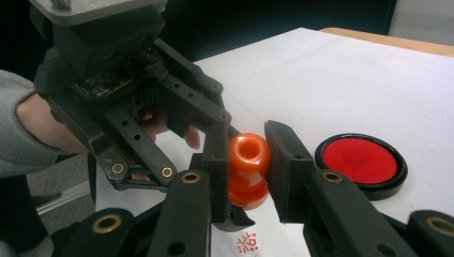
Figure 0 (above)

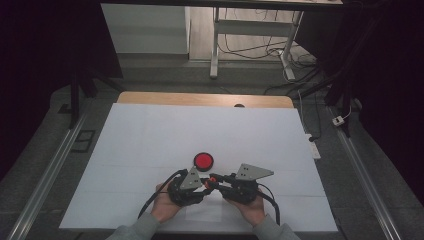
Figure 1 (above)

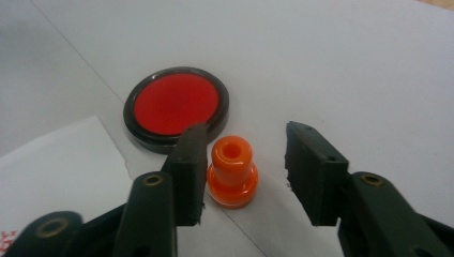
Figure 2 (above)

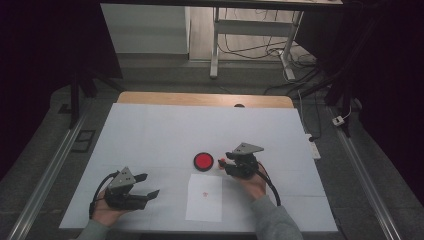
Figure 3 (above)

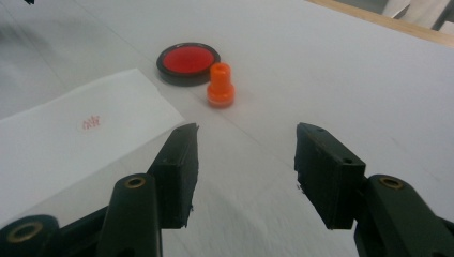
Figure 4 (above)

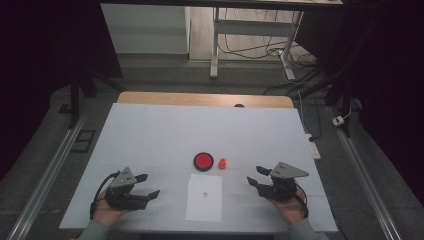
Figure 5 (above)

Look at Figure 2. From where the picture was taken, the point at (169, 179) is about 6.7 centimetres away.
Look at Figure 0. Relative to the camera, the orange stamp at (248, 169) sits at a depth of 8.6 centimetres.
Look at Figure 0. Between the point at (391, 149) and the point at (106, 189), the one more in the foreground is the point at (391, 149).
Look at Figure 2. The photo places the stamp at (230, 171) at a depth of 9.4 centimetres.
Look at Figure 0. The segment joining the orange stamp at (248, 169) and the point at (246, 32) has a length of 70.3 centimetres.
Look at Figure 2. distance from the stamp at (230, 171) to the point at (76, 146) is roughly 11.2 centimetres
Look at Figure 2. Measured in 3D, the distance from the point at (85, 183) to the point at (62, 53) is 14.9 centimetres.
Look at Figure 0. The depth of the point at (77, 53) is 9.4 centimetres.
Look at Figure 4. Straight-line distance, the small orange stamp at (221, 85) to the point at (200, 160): 6.9 centimetres.
